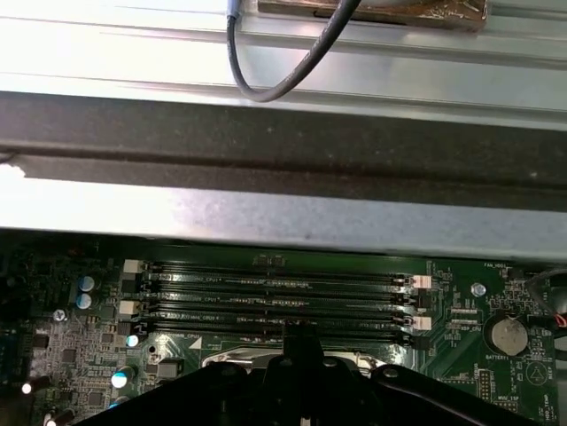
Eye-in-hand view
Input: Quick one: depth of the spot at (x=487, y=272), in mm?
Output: It's roughly 202 mm from the lens.
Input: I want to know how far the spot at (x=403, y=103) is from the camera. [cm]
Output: Somewhere near 24.1 cm.
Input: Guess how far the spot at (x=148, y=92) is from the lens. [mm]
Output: It's 234 mm away.
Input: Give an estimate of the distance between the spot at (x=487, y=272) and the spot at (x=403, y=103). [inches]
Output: Somewhere around 4.8 in.
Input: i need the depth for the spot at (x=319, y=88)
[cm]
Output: Around 23.8 cm.
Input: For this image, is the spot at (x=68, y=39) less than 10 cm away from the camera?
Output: no
